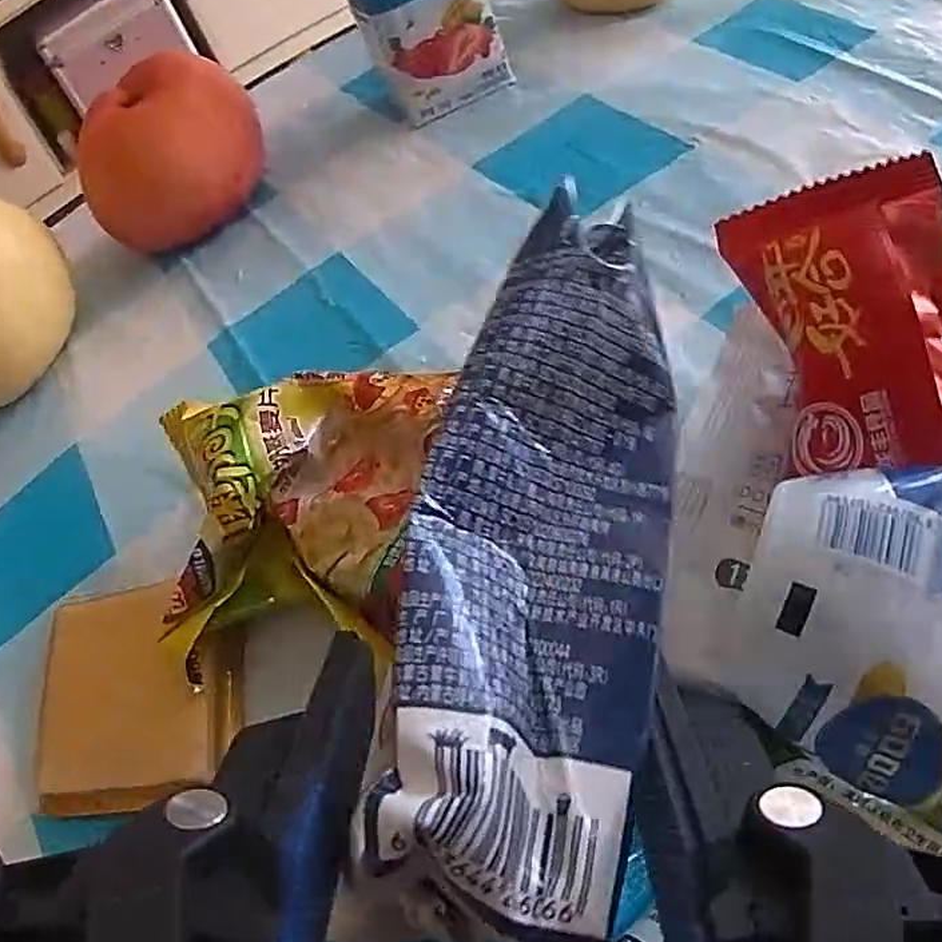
The photo shows the yellow-green snack packet, relative to the blue printed wrapper at (548,537), on the left.
Pushing the blue printed wrapper at (548,537) to the yellow-green snack packet moves it, in depth from the camera, farther
In this shot, the vertical image direction of the yellow-green snack packet with respect to the red wrapper at (869,337) is down.
Which way the blue printed wrapper at (548,537) moves to reach the red wrapper at (869,337), left or right in the image: right.
